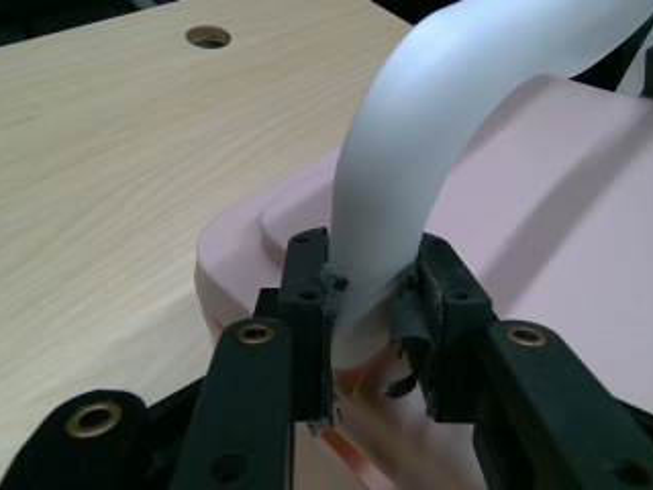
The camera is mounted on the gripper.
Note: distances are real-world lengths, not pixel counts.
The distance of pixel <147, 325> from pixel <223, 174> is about 14.5cm.
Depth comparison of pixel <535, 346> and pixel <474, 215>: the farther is pixel <474, 215>.
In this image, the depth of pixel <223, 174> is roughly 37.4cm.
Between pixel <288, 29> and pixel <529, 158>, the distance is 44.5cm.
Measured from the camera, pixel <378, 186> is 8.1cm away.
